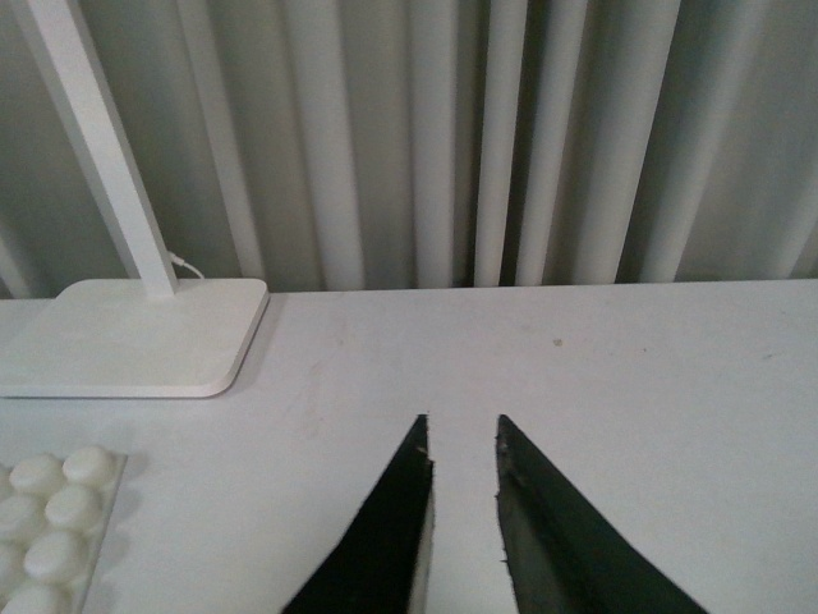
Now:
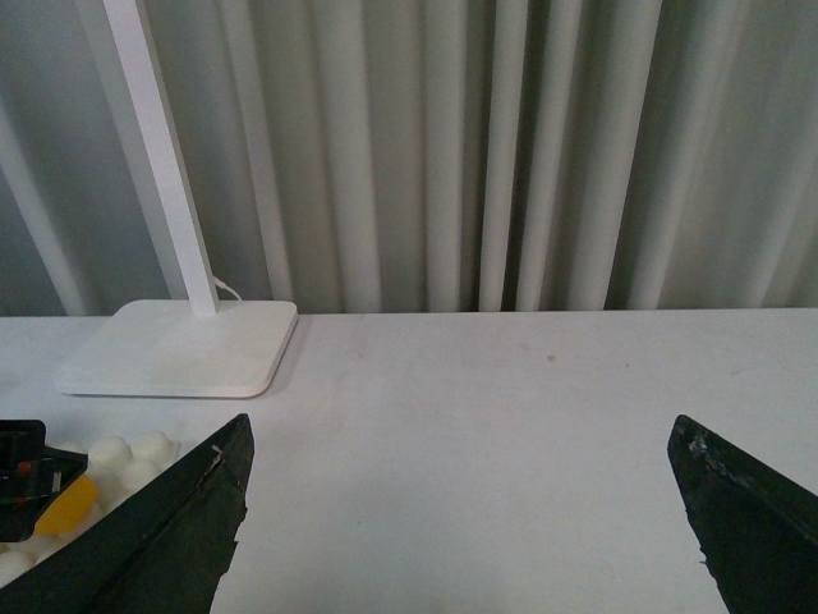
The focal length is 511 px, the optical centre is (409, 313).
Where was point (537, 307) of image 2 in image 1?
[540, 280]
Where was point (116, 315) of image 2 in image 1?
[58, 299]
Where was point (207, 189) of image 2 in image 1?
[158, 149]
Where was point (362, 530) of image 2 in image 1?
hidden
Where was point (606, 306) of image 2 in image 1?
[618, 278]
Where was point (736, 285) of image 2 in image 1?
[763, 255]
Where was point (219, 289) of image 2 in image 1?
[176, 266]
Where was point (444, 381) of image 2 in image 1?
[436, 373]
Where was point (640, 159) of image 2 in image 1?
[664, 108]
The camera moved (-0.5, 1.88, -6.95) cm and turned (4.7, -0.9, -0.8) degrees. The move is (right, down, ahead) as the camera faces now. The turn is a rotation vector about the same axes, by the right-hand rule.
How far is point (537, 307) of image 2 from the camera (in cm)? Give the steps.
Match in image 1: (540, 280)
Lens distortion: small
Corrected for the turn = (540, 280) rotated by (-4.7, 0.9, 0.8) degrees = (549, 324)
Disparity in y = 324 - 307 = 17 px
Pixels from centre = 324 - 313 = 11 px
Depth = (focal length × move down - pixels from centre × move ahead) / disparity = (511 × 1.88 - 11 × (-6.95)) / 17 = (960.68 - (-76.45)) / 17 = 1037.13 / 17 = 61.0 cm
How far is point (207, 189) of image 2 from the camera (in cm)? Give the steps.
Match in image 1: (158, 149)
Lens distortion: small
Corrected for the turn = (158, 149) rotated by (-4.7, 0.9, 0.8) degrees = (175, 192)
Disparity in x = 175 - 207 = -32 px
Pixels from centre = 175 - 409 = -234 px
Depth = (focal length × move right - pixels from centre × move ahead) / disparity = (511 × (-0.5) - (-234) × (-6.95)) / (-32) = (-255.5 - 1626.3) / (-32) = -1881.8 / (-32) = 58.8 cm
